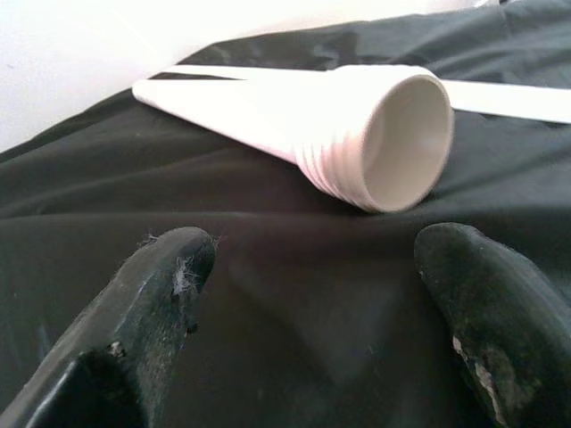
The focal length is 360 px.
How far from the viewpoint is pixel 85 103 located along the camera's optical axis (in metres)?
0.479

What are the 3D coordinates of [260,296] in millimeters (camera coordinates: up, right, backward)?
(-29, -8, -121)

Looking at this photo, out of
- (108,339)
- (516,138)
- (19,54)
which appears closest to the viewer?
(108,339)

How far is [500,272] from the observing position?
0.068 metres

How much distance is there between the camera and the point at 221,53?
0.483m

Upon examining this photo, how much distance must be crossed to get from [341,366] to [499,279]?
5.0 centimetres

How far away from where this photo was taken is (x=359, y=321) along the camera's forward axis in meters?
0.106

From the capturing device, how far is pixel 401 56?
0.901 feet

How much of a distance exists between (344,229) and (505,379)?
0.069 m

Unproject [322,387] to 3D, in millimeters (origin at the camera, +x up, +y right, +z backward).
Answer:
(-48, 10, -98)

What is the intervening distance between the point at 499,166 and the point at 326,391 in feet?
0.347

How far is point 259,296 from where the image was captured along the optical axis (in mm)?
121

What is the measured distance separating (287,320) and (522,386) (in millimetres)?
65

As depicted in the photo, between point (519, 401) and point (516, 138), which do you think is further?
point (516, 138)

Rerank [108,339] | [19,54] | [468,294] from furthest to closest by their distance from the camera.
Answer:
[19,54] > [468,294] > [108,339]

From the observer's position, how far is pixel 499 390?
0.067 metres

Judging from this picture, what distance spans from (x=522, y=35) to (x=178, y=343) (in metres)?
0.284

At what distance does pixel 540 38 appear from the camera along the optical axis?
0.761ft

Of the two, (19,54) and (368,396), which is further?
(19,54)

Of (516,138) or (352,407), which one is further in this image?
(516,138)

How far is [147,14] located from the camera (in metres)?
0.490

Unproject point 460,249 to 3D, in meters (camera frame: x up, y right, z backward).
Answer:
(-0.009, 0.039, -0.081)
